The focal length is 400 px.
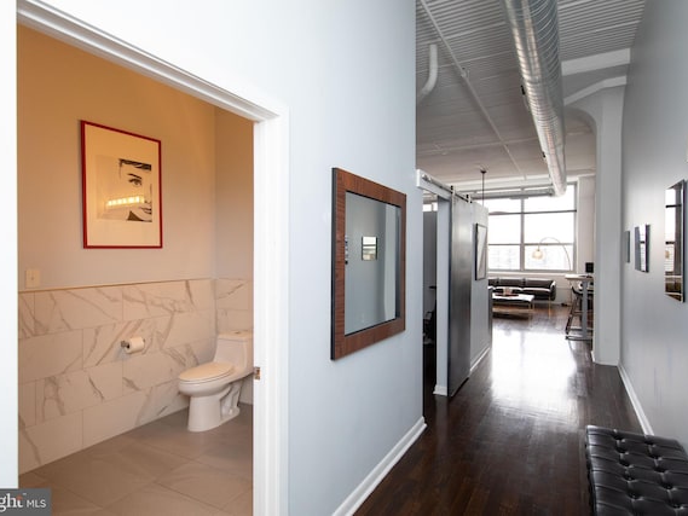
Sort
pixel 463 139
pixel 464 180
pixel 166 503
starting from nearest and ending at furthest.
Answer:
1. pixel 166 503
2. pixel 463 139
3. pixel 464 180

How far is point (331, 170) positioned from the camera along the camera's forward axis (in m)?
2.05

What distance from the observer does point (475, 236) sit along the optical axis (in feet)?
15.8

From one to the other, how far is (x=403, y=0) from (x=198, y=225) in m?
2.52

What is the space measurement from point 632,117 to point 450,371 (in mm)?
3209

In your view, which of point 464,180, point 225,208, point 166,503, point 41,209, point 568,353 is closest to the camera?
point 166,503

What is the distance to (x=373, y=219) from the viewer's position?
2441mm

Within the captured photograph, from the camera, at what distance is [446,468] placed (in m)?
2.69

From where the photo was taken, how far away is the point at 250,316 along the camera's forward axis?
3.77 metres

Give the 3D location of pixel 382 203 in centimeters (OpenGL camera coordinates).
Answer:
(25, 34, -254)

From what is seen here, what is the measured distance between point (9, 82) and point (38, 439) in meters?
2.64

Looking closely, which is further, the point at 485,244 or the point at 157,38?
the point at 485,244

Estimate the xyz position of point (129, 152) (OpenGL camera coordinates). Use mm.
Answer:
(-1675, 825, -3217)

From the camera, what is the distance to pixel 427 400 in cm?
393

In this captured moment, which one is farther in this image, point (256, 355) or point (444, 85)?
point (444, 85)

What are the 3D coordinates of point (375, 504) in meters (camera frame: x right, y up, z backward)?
(0.18, -1.41, -2.31)

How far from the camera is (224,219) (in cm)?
392

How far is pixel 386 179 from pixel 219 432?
2.36 metres

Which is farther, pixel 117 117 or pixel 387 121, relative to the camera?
pixel 117 117

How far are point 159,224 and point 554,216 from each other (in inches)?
412

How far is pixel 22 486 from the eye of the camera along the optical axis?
2.52 meters

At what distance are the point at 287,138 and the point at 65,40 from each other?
823 mm

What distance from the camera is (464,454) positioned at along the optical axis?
9.41 feet
